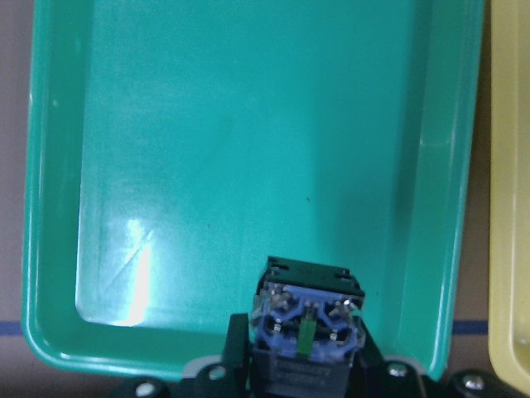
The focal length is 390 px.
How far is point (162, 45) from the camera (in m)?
0.238
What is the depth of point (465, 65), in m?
0.214
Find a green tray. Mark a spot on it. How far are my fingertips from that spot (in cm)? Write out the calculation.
Where the fingertips would meet: at (295, 337), depth ≈ 16.0 cm
Green tray: at (210, 137), depth ≈ 24.1 cm
Ahead = object depth − fingertip depth = 24.1 − 16.0 = 8.1 cm
Right of the fingertips ≈ -4.7 cm
Down from the fingertips ≈ -9.6 cm
Distance = √(ahead² + right² + down²) = √(8.1² + (-4.7)² + (-9.6)²) = 13.4 cm
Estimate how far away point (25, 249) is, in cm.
22.3
